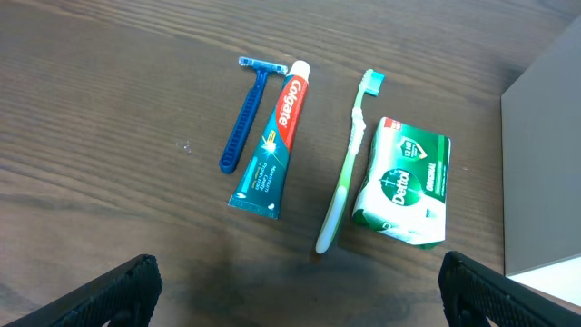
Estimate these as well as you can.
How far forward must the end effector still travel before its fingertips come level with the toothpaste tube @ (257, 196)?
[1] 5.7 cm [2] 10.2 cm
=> 2
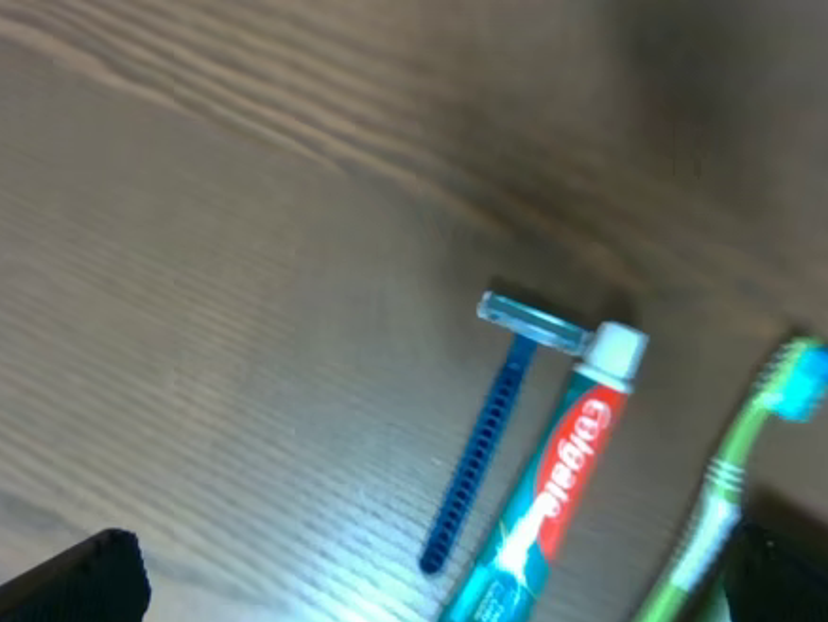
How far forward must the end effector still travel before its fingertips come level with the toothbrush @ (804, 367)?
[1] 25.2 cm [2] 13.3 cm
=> 2
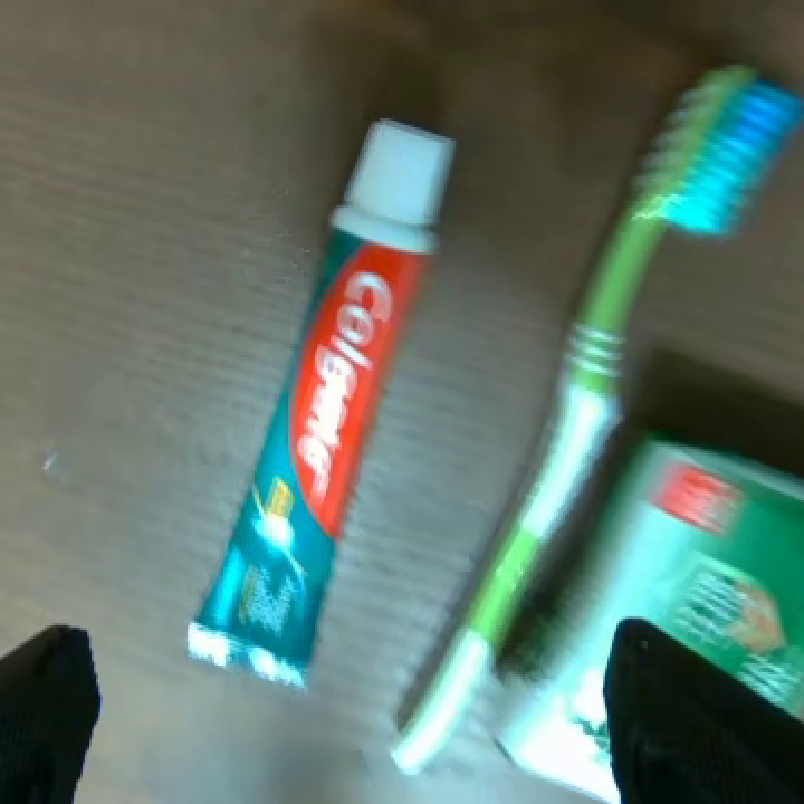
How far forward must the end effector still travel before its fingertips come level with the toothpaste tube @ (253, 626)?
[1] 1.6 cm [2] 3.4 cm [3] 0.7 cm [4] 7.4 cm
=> 4
